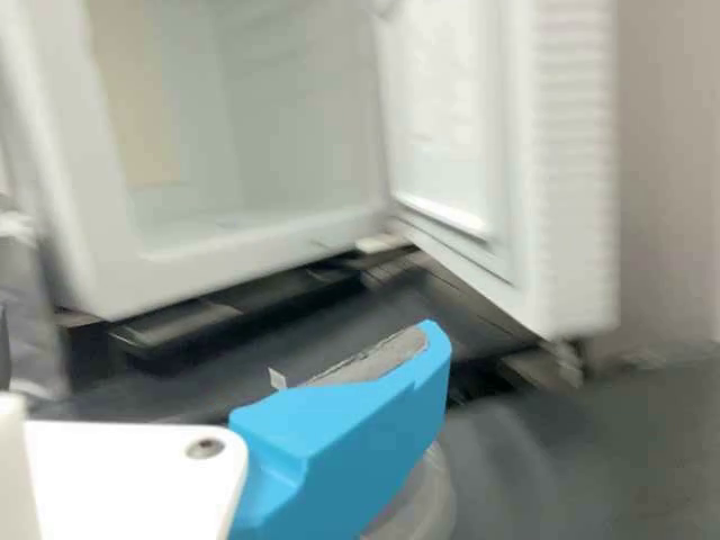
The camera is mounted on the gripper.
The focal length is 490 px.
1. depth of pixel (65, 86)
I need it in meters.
Maybe 0.307 m.
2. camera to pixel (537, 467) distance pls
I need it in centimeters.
About 19.1 cm from the camera.
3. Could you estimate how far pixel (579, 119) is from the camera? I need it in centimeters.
Roughly 21.6 cm.
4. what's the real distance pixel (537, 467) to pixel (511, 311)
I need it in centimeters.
About 8.8 cm.
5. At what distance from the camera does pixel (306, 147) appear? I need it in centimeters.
The camera is 58.5 cm from pixel (306, 147).
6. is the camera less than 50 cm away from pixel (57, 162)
Yes.
